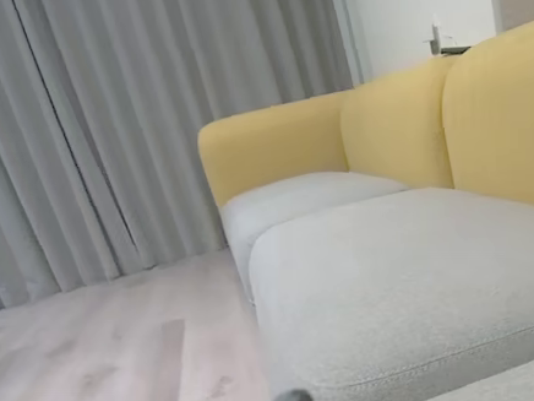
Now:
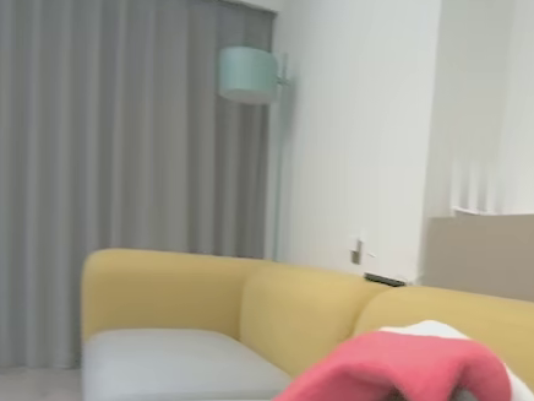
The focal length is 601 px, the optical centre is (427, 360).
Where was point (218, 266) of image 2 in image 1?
[313, 107]
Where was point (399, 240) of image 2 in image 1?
[472, 6]
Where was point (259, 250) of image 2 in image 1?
[346, 81]
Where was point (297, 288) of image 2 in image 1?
[384, 94]
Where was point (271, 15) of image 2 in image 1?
out of view
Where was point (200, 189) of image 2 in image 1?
[275, 39]
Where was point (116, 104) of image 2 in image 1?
out of view
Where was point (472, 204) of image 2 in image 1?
out of view
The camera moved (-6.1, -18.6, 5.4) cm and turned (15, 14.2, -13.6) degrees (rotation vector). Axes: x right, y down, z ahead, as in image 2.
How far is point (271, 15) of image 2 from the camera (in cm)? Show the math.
In image 1: out of view, so can't triangulate
Estimated depth ≈ 338.3 cm
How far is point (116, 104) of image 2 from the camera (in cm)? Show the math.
In image 1: out of view, so can't triangulate
Estimated depth ≈ 306.4 cm
